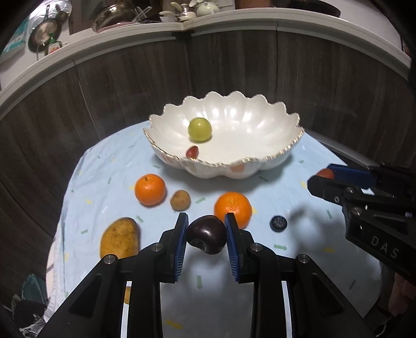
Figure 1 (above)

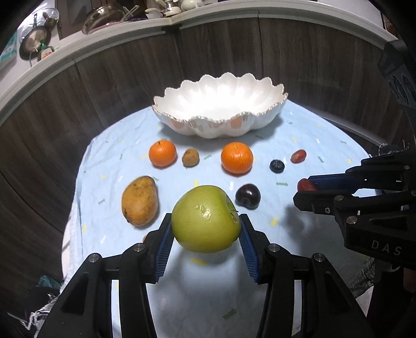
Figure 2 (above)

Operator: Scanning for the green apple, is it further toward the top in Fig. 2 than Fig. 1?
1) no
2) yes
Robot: 1
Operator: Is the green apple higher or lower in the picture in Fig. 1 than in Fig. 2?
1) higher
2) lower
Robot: 1
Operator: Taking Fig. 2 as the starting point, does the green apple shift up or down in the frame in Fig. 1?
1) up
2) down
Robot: 1
